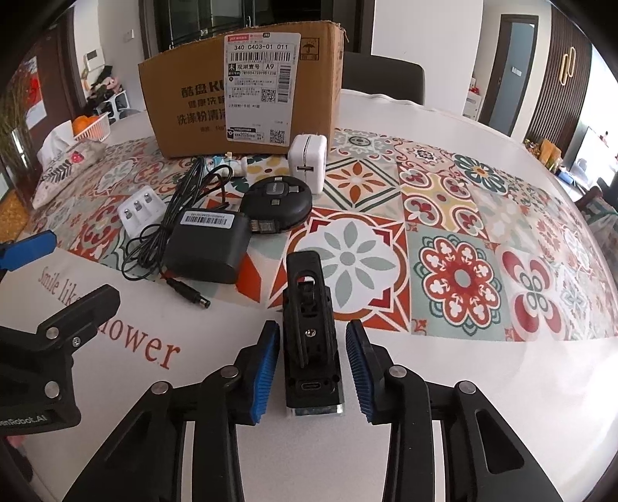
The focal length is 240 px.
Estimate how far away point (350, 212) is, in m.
0.194
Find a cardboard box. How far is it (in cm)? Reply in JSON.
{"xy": [183, 86], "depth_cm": 17.4}
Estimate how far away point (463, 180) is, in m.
0.241
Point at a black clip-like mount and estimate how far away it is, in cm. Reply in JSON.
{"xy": [314, 389], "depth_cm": 9.6}
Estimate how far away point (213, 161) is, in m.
0.205
